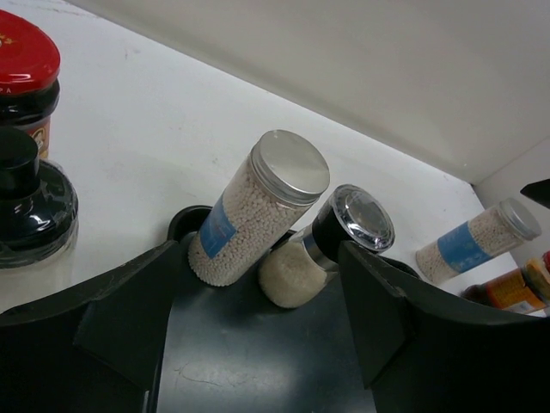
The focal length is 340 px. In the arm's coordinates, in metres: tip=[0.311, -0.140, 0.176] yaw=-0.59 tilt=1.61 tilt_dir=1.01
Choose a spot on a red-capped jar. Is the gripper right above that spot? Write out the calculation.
Red-capped jar: at (29, 55)
Spot straight below the gripper: (155, 357)
Offset right in the image ≈ -0.135 m
Offset up in the image ≈ 0.101 m
Image right, in the arm's axes = (cos(yaw), sin(yaw)) = (cos(-0.59), sin(-0.59)) = (0.831, -0.556)
Image up, in the arm's axes = (-sin(yaw), cos(yaw)) = (0.556, 0.831)
Move = offset right × image right + offset up × image up = -0.135 × (0.831, -0.556) + 0.101 × (0.556, 0.831) = (-0.056, 0.159) m
Target = tip + move = (0.311, -0.140) + (-0.056, 0.159) = (0.255, 0.019) m
Distance to move = √((-0.056)² + 0.159²) = 0.169 m
Lined up (within 0.02 m)? 0.169 ≥ 0.02, so no
